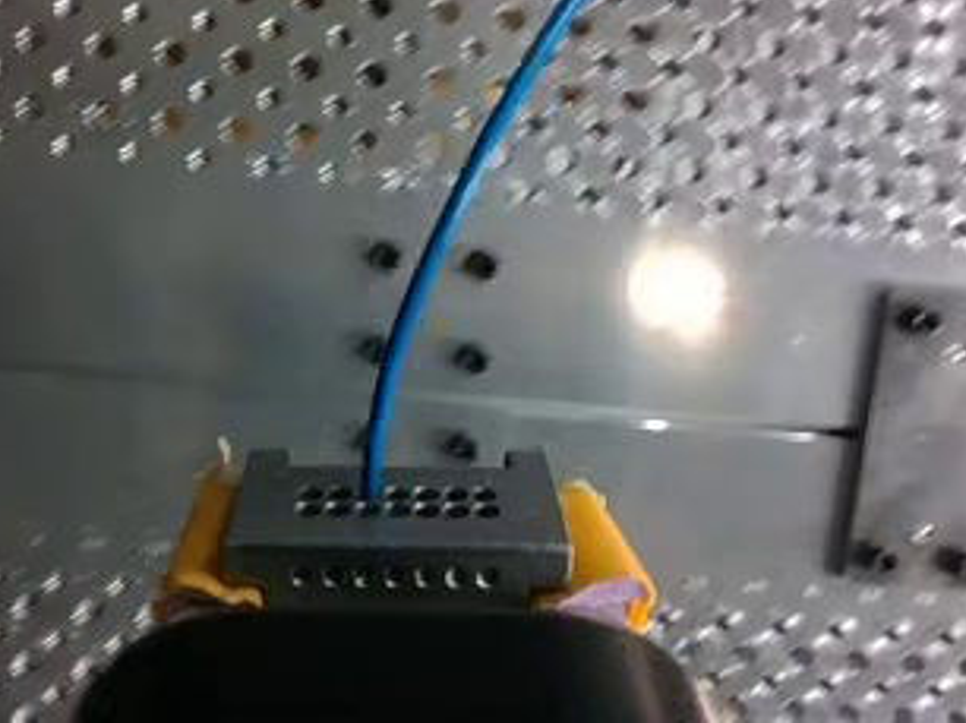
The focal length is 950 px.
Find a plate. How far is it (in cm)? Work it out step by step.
Position in the image: (936, 424)
Edges: (908, 576), (965, 291)
Size in pixels = √((965 − 908)² + (576 − 291)²) = 291 px
Physical size ≈ 9.5 cm
Distance = focal length × physical size / size in pixels = 950 × 9.5 / 291 = 31.0 cm
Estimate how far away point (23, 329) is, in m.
0.295
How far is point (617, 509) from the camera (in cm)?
31.4
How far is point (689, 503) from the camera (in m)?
0.315
